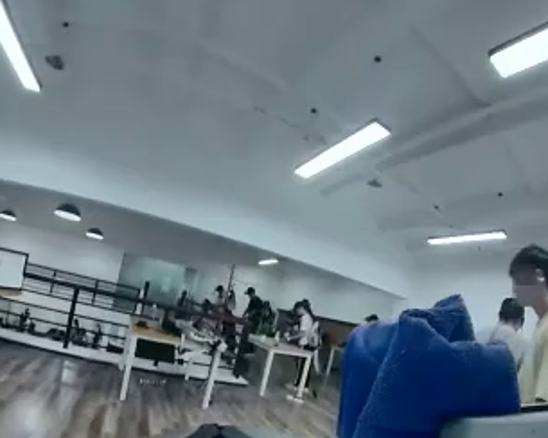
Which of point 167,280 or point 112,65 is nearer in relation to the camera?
point 112,65

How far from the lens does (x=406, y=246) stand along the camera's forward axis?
19.103 ft

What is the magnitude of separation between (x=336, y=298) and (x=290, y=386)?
8.248ft

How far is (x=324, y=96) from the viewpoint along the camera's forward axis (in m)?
3.062

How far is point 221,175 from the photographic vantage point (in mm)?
4089

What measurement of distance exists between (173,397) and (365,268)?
13.371ft

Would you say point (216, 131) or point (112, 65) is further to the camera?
point (216, 131)

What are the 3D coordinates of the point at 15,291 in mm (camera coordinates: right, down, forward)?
(-2730, 617, 2017)

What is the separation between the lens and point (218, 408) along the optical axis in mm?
2409

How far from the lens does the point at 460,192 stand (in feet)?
12.308

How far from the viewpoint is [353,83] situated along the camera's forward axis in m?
2.825

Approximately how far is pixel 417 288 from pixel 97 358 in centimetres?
600.5

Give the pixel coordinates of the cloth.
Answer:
[419, 379]

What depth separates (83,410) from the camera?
1.497 meters

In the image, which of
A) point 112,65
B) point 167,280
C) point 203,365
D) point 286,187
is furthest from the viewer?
point 167,280

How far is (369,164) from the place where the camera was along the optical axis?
387.1 centimetres

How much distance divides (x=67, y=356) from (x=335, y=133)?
4.480 meters

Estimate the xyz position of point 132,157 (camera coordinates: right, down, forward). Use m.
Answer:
(-1.904, -0.941, 3.511)
